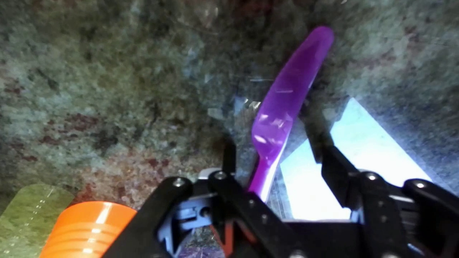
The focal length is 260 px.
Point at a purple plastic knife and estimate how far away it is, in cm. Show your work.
Location: (283, 104)
Opposite edges: (263, 100), (297, 115)
Span in pixels = √((297 − 263)² + (115 − 100)²) = 37 px
Real span ≈ 2.1 cm
Depth = focal length × real span / span in pixels = 260 × 2.1 / 37 = 14.8 cm
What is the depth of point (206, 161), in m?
0.171
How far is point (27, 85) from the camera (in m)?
0.140
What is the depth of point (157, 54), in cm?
13.3
